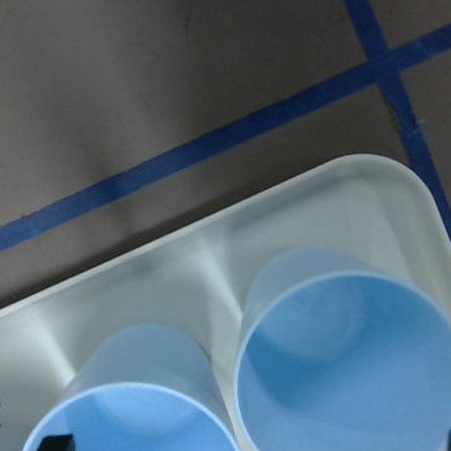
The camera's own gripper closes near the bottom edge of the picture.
1. How far do the fingertips need to slide left or right to match up with the cup @ <352, 369> (mm)?
right 47 mm
2. Along the gripper's pointing direction, how far is the fingertip plane from the cup @ <352, 369> (mm)?
approximately 100 mm
